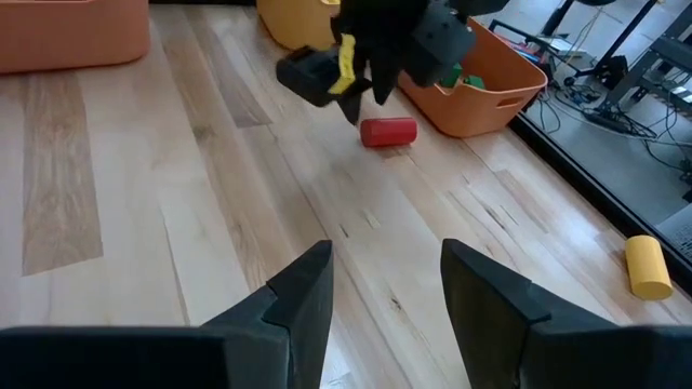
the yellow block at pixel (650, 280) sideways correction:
26.9 cm to the right
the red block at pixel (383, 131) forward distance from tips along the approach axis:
28.6 cm
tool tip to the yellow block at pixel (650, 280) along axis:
18.2 cm
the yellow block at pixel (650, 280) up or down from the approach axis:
down
